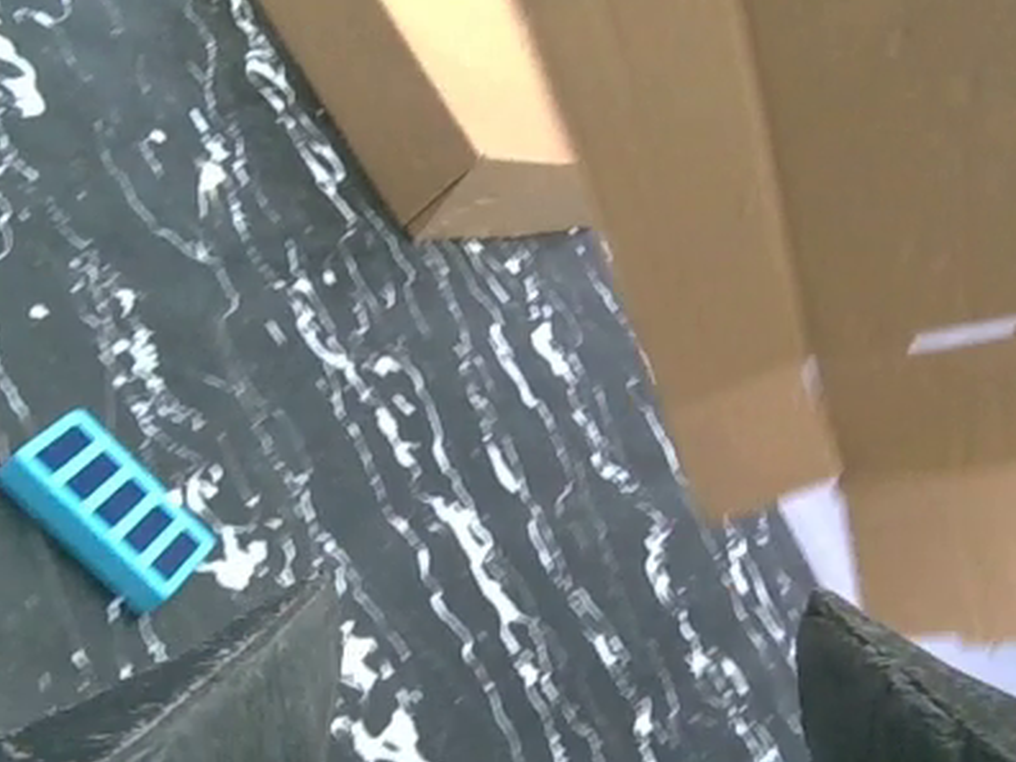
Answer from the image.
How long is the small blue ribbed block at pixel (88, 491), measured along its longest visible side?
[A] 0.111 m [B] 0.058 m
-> [B] 0.058 m
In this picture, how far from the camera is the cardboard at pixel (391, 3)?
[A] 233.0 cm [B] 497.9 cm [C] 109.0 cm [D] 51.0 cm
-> [D] 51.0 cm
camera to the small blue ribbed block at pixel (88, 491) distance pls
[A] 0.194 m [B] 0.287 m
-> [B] 0.287 m
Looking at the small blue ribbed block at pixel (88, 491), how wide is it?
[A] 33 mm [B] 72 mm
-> [A] 33 mm
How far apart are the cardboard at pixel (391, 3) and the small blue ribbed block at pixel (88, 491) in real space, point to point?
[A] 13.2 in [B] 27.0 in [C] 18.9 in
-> [A] 13.2 in
